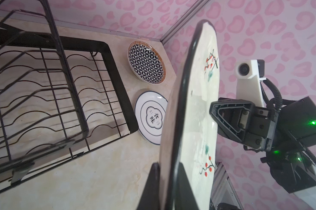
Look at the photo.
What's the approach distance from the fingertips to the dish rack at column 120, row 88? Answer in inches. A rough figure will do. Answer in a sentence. The forward offset of the dish rack at column 120, row 88 from the gripper's fingertips along the gripper's axis is 13 in.
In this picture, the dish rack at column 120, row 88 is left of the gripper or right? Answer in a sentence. For alignment with the dish rack at column 120, row 88, the direction of travel is left.
